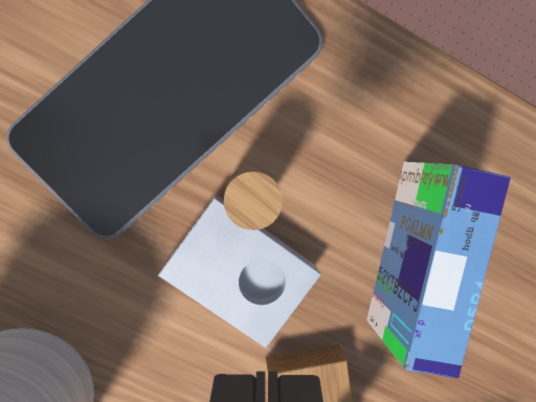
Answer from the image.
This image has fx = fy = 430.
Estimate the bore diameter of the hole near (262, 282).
Roughly 1.0 inches.

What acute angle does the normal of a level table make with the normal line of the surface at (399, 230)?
Roughly 90 degrees.

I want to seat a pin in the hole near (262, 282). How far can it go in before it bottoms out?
Roughly 0.4 inches.

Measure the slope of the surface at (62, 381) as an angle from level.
Roughly 88 degrees.

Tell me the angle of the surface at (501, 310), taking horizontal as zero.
Roughly 0 degrees.

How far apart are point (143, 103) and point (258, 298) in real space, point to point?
Roughly 4.6 inches.

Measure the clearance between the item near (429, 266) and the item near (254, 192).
Roughly 2.7 inches.

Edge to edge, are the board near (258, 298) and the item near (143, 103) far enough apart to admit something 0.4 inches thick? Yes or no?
Yes.

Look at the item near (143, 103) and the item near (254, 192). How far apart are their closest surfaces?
Roughly 0.6 inches.

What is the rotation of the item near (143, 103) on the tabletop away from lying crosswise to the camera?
Roughly 42 degrees.

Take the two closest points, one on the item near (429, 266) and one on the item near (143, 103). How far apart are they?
Roughly 2.9 inches.

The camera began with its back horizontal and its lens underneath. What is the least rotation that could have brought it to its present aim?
Roughly 8 degrees.

